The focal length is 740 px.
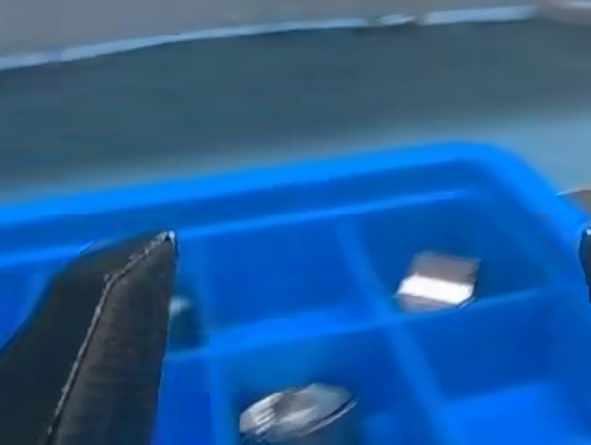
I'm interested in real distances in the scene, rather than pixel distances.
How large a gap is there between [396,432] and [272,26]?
1.449 feet

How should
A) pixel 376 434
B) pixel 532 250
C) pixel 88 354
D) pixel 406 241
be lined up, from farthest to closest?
pixel 406 241
pixel 532 250
pixel 376 434
pixel 88 354

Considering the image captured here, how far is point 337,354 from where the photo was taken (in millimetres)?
212

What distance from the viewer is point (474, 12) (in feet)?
1.962

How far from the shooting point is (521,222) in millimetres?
233

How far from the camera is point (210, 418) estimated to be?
0.200m

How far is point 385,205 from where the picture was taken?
0.835 ft

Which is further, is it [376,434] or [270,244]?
[270,244]

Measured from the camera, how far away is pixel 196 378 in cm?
20.5

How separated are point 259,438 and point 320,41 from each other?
44.1 centimetres

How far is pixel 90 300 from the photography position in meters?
0.077

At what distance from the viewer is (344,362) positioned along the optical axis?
212 millimetres

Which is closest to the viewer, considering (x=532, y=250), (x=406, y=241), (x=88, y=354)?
(x=88, y=354)

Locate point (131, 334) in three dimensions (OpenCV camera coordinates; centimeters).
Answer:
(-1.8, 1.2, 8.3)

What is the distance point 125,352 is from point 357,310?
6.38 inches

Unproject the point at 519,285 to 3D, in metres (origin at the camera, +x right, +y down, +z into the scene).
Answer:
(0.069, 0.019, 0.228)

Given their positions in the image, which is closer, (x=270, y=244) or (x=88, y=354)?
(x=88, y=354)

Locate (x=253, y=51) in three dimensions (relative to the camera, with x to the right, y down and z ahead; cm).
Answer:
(-3.2, -13.5, 57.3)

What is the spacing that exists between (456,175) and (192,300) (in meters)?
0.101

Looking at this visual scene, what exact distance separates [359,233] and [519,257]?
5.4 cm

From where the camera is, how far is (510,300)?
0.705 feet

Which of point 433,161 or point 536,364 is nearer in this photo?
point 536,364

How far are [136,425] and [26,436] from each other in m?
0.023
